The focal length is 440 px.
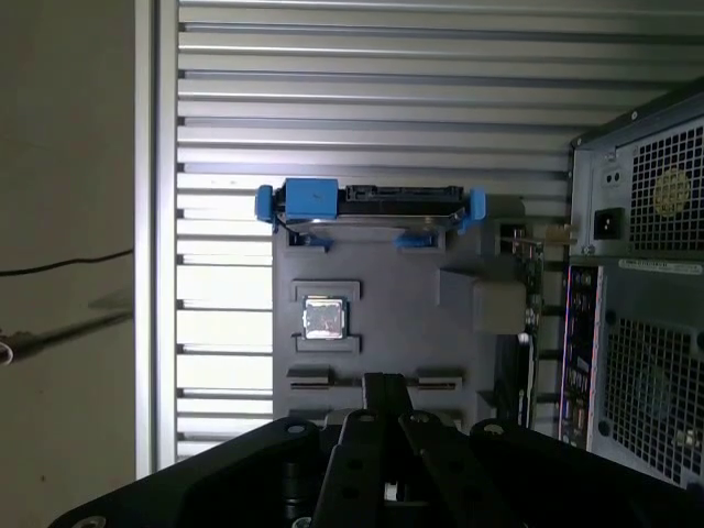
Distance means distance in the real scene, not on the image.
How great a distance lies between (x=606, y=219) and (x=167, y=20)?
1.307 feet

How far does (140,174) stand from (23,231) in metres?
1.064

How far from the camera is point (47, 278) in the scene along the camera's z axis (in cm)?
116.7

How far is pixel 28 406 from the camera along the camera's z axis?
1.176 m

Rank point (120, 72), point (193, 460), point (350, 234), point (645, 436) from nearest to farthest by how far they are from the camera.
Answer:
1. point (193, 460)
2. point (645, 436)
3. point (350, 234)
4. point (120, 72)

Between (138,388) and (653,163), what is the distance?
0.441 metres

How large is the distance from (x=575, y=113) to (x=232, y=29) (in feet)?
0.999

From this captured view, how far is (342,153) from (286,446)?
30.6 centimetres

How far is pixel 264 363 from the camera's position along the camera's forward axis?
381 mm

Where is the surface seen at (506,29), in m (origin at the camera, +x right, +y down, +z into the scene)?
(0.132, -0.207, 0.370)

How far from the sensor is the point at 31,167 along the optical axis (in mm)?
1157

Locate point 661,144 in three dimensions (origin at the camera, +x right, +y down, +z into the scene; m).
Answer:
(0.206, -0.083, 0.287)

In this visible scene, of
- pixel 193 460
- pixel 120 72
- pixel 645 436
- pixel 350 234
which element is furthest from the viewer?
pixel 120 72

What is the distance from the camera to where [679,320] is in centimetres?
24.8

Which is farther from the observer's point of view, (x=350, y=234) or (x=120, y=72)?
(x=120, y=72)

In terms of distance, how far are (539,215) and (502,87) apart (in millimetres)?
115

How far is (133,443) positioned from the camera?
3.875 feet

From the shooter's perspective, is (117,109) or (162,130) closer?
(162,130)

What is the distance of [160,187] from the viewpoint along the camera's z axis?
0.374m

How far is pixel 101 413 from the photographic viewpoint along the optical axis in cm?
117.6

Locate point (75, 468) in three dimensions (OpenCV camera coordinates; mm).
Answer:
(-766, 549, 1186)

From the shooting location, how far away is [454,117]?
1.225 ft

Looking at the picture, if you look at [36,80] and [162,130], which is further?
[36,80]
